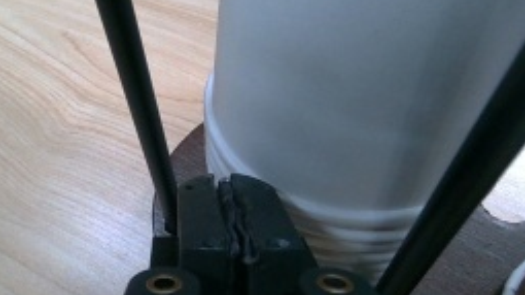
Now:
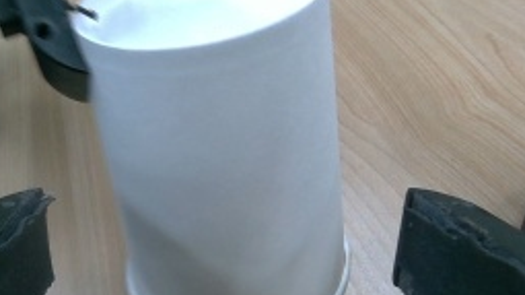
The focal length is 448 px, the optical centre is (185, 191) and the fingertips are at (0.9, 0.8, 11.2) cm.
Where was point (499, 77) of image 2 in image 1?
[87, 75]
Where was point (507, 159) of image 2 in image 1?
[121, 165]
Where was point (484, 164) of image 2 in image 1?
[101, 179]
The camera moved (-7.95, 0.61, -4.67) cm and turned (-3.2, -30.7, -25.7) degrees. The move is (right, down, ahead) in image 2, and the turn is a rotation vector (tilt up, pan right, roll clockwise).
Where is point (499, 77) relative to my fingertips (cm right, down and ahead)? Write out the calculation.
Match in image 1: (87, 75)
Lens distortion: small
Corrected for the turn = (87, 75) rotated by (3.2, 30.7, 25.7) degrees = (399, 63)
Parallax in x = 399 - 499 = -100 px
Pixels from centre = 399 - 185 = 214 px
Depth = (focal length · move right - pixels from centre · move ahead) / parallax = (448 · (-7.95) - 214 · (-4.67)) / (-100) = (-3561.6 - (-999.38)) / (-100) = -2562.22 / (-100) = 25.6 cm
Right of the camera ≈ 18.2 cm
Down from the camera ≈ -6.6 cm
Offset = (right, down, depth) - fingertips = (18.2, -6.6, 25.6) - (0.9, 0.8, 11.2) = (17.3, -7.4, 14.4) cm
Between the fingers? no
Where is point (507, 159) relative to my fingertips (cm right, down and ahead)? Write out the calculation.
Match in image 1: (121, 165)
Lens distortion: small
Corrected for the turn = (121, 165) rotated by (3.2, 30.7, 25.7) degrees = (389, 167)
Parallax in x = 389 - 507 = -118 px
Pixels from centre = 389 - 185 = 204 px
Depth = (focal length · move right - pixels from centre · move ahead) / parallax = (448 · (-7.95) - 204 · (-4.67)) / (-118) = (-3561.6 - (-952.68)) / (-118) = -2608.92 / (-118) = 22.1 cm
Right of the camera ≈ 16.1 cm
Down from the camera ≈ -1.6 cm
Offset = (right, down, depth) - fingertips = (16.1, -1.6, 22.1) - (0.9, 0.8, 11.2) = (15.2, -2.4, 10.9) cm
Between the fingers? no
